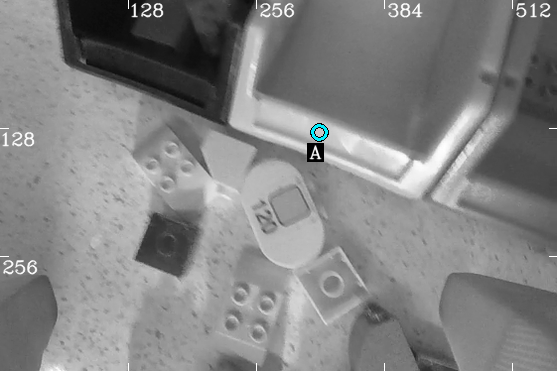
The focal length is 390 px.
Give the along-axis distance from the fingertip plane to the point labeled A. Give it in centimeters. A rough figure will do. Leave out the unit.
14
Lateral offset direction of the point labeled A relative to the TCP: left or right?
right
